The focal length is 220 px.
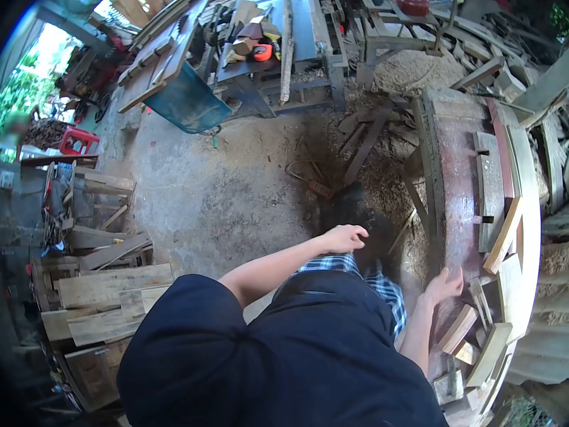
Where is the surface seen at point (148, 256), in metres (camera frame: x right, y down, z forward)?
(-1.276, 0.394, 1.722)

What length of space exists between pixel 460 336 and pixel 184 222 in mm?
1772

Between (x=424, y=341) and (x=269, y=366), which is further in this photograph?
(x=424, y=341)

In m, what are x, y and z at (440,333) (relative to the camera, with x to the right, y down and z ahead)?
(0.535, 0.425, 0.531)

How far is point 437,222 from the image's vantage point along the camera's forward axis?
2.028ft

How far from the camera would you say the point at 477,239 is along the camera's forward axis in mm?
528

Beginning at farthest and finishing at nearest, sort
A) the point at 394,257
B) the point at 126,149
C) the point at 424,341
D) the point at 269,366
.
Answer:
1. the point at 126,149
2. the point at 394,257
3. the point at 424,341
4. the point at 269,366

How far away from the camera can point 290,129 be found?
1.357 metres

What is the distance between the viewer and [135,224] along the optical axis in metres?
1.727

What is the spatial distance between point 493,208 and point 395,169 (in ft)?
2.290

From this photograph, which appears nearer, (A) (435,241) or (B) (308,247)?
(B) (308,247)

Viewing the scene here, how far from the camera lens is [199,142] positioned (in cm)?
160.1

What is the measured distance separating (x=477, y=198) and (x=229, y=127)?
5.021 ft

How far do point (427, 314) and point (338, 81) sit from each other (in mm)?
1108

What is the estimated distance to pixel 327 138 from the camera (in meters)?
1.294

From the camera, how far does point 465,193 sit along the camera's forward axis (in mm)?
551

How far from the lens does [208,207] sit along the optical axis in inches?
59.57

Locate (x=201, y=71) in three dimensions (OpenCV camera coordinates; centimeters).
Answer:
(-50.7, -83.5, 102.9)

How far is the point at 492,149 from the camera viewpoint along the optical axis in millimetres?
486

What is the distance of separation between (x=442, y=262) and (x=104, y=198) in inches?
106.82

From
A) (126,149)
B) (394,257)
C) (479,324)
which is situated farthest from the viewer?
(126,149)

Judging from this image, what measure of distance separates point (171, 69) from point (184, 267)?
1.340 metres

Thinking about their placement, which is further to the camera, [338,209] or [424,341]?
[338,209]
